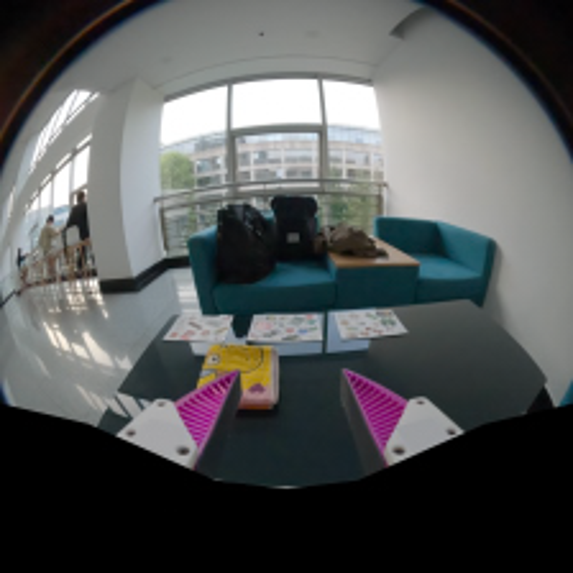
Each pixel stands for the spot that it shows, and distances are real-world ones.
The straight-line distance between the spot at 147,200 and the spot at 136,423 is 10.5 feet.
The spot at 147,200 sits 7.9 feet from the camera.
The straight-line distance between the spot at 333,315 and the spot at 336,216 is 8.0 feet.
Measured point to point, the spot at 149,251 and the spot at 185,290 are 3.4 feet apart.
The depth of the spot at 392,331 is 2.0 feet.
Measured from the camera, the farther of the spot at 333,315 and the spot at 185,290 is the spot at 185,290.
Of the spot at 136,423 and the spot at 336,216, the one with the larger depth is the spot at 336,216.
